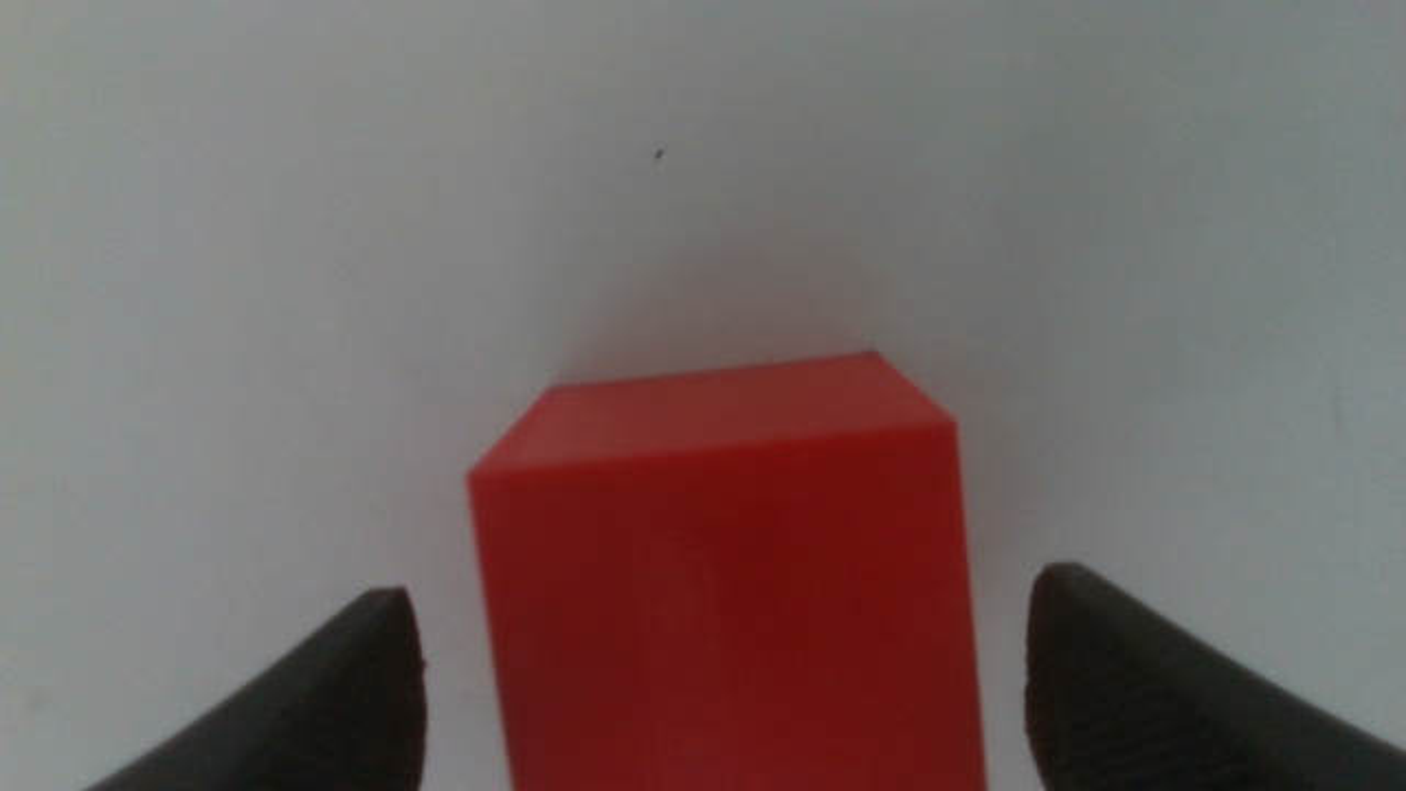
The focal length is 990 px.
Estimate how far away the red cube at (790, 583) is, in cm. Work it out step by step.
Actual span ≈ 5.3 cm
Endpoints: (488, 609), (967, 568)
Apparent span = √((967 − 488)² + (609 − 568)²) = 481 px
Distance from the camera = focal length × actual span ÷ apparent span = 990 × 5.3 ÷ 481 = 10.9 cm
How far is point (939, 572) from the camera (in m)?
0.111
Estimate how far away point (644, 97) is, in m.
0.151
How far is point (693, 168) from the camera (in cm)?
15.3
